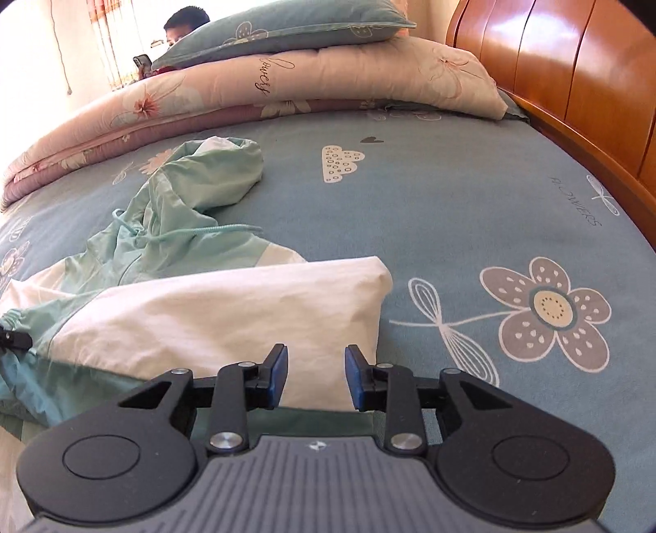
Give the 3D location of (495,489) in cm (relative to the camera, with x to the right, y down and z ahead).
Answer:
(3.2, 3.7, 3.9)

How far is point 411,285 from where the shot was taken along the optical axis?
275mm

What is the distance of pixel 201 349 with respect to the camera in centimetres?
18.8

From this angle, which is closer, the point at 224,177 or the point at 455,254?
the point at 455,254

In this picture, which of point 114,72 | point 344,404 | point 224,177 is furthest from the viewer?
point 114,72

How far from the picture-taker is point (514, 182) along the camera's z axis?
383 millimetres

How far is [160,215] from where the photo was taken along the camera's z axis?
318 mm

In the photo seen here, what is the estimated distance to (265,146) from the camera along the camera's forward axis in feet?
1.775

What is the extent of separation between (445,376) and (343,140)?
52.2 centimetres

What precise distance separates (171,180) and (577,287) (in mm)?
484

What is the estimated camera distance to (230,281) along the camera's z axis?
21.8 cm

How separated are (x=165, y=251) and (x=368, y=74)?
0.573 meters

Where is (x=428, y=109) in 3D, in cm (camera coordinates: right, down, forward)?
(27.2, -42.7, 63.2)

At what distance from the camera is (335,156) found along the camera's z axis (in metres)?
0.470

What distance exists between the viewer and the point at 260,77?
57.4 centimetres

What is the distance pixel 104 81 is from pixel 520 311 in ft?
9.637

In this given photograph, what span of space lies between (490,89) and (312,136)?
468mm

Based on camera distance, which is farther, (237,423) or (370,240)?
(370,240)

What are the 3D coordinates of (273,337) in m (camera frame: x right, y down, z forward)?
(-0.029, 0.035, 0.193)

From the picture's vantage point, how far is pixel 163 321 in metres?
0.201

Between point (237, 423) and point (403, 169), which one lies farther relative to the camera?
point (403, 169)

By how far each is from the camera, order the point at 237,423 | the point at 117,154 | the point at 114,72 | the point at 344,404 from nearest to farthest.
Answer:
the point at 237,423
the point at 344,404
the point at 117,154
the point at 114,72

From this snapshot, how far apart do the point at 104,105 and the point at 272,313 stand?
35.15 inches
